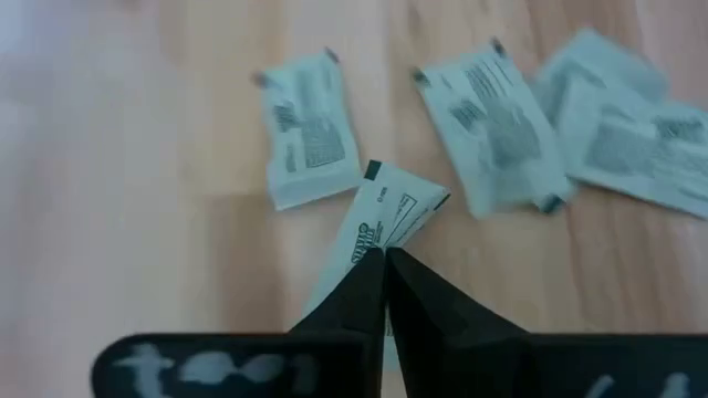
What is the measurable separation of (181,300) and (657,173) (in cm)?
16.8

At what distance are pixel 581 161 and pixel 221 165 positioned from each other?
12.9 cm

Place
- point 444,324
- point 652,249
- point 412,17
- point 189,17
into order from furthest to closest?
1. point 189,17
2. point 412,17
3. point 652,249
4. point 444,324

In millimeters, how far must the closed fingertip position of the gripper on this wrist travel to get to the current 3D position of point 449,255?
23

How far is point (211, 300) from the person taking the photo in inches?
5.25

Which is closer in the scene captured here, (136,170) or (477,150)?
(477,150)

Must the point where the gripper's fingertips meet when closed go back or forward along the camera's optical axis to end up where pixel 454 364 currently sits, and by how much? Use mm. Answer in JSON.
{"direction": "back", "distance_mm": 54}

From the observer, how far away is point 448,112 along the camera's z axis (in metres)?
0.126

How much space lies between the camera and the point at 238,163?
5.57 inches

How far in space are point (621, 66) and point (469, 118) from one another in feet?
0.168

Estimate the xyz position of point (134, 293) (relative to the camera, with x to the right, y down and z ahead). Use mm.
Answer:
(-88, 36, 140)

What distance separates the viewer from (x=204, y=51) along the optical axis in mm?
155

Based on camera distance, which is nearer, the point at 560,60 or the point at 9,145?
the point at 560,60

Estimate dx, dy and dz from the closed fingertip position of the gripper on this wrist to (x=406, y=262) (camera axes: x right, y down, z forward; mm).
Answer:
(3, -4, -16)

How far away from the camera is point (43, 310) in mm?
146

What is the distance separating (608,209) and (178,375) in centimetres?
12.5

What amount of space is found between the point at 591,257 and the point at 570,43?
0.240 feet

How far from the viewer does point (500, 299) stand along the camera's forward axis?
0.373 feet

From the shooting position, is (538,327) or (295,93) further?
(295,93)

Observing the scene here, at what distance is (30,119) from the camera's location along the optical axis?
167 mm

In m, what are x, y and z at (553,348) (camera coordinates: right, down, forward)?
(0.020, 0.014, 0.035)

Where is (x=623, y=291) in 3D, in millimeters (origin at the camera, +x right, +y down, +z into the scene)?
(81, 27, 107)

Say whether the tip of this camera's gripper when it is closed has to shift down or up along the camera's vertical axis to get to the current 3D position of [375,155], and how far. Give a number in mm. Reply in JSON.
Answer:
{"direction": "up", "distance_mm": 37}

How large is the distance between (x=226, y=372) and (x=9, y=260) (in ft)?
0.597

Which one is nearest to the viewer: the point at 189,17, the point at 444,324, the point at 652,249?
the point at 444,324

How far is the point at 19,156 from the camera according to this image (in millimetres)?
164

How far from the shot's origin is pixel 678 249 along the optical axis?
0.107 meters
